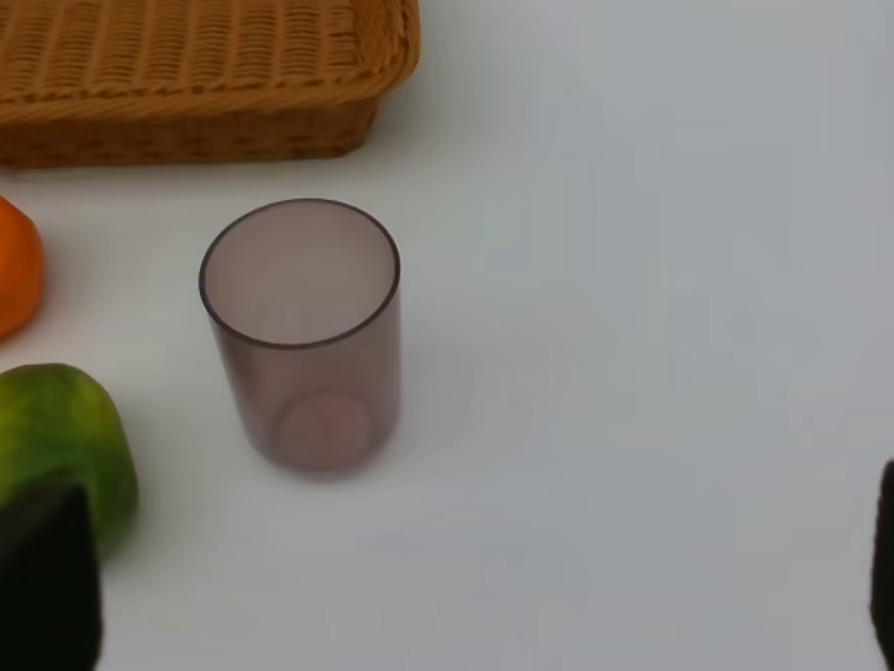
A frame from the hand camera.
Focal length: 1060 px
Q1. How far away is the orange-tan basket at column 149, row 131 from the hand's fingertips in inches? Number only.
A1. 16.9

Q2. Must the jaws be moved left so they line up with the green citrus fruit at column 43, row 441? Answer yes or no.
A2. yes

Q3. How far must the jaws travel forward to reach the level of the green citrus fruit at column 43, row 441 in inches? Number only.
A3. 8.6

